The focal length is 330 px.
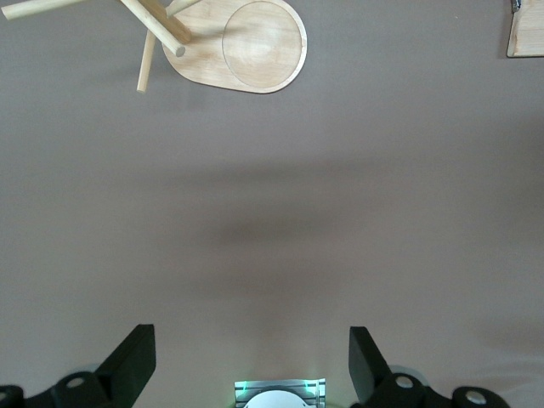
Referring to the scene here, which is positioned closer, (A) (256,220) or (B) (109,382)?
(B) (109,382)

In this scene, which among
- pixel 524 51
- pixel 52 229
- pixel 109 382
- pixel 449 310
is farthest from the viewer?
pixel 449 310

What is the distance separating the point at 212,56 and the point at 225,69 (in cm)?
2.7

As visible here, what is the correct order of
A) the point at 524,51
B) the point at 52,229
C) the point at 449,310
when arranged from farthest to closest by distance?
the point at 449,310 → the point at 52,229 → the point at 524,51

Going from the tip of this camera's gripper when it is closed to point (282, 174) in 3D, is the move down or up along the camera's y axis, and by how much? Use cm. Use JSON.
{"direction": "up", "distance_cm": 11.8}

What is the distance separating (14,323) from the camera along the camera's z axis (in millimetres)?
648

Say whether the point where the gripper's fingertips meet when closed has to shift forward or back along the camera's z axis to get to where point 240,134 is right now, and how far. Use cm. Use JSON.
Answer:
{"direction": "forward", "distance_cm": 37.4}

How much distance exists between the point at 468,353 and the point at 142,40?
84.6cm

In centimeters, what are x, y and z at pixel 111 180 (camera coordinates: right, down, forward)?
(-27.8, -4.6, 55.9)

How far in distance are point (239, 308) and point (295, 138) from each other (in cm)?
34.4

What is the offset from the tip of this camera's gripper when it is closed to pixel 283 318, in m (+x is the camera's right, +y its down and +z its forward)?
(0.028, 0.157, 0.487)

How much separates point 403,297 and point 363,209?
0.204 m

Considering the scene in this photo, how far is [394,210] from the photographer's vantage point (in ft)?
1.910

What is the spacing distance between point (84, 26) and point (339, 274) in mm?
584

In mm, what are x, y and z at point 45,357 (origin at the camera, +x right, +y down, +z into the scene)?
(-474, 310, 676)

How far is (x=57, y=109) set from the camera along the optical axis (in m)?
0.522

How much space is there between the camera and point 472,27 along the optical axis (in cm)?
49.3

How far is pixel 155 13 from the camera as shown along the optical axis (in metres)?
0.349

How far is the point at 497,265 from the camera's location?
620mm

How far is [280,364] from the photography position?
68.8 centimetres

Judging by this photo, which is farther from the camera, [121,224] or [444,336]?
[444,336]

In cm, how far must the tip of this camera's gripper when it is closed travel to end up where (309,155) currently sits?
41.9

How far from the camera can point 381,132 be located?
0.539 m

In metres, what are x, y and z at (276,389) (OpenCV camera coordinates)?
(0.004, 0.395, 0.711)

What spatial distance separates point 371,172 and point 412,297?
0.270 meters

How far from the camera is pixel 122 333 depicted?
65.9cm

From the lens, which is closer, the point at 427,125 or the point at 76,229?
the point at 427,125
